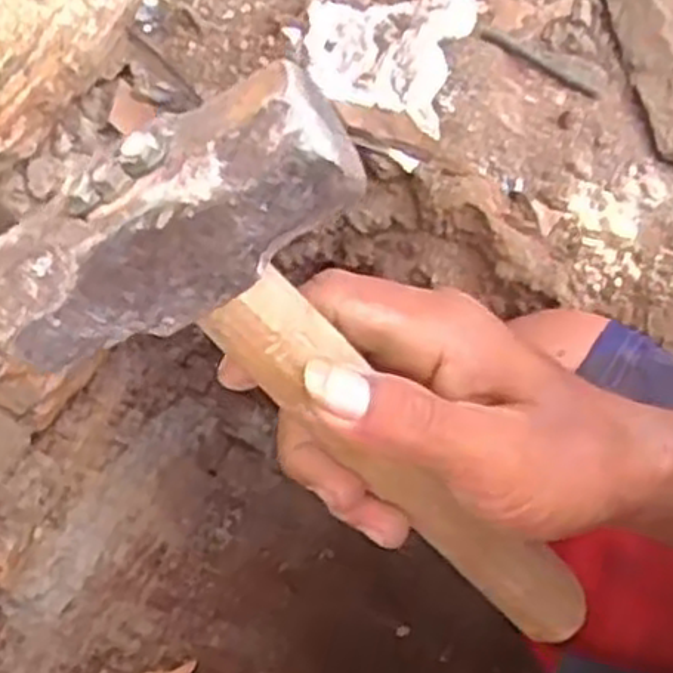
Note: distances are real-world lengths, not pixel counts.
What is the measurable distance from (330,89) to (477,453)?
0.422 m

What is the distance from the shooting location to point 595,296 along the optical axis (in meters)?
0.646

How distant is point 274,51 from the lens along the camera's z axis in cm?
68.0

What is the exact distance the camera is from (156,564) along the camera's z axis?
2.994 feet

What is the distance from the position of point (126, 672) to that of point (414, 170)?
0.509m

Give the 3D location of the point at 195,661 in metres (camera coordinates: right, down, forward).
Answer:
(-0.118, 0.275, 0.854)

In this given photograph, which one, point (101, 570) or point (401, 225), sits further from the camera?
point (101, 570)

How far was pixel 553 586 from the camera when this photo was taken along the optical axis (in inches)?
15.94

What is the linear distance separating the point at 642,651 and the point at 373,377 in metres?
0.306

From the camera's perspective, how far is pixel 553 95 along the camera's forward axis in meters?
0.710

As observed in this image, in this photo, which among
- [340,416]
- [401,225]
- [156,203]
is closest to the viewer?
[156,203]

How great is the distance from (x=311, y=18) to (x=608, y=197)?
0.778 ft

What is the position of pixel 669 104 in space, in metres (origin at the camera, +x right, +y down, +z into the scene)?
(0.230, -0.160, 0.696)

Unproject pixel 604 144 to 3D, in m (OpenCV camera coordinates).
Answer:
(0.184, -0.132, 0.694)

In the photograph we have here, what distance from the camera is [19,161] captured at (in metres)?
0.633

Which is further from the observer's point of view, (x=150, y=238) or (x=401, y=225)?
(x=401, y=225)

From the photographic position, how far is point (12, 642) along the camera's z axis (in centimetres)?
81.6

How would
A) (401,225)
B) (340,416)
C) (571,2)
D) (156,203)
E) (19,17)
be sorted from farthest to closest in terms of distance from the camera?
(571,2) → (401,225) → (19,17) → (340,416) → (156,203)

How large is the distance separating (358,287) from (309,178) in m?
0.081

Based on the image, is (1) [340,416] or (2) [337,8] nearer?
(1) [340,416]

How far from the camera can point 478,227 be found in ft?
2.123

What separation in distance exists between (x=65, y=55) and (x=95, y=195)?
0.420 meters

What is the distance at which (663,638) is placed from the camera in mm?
514
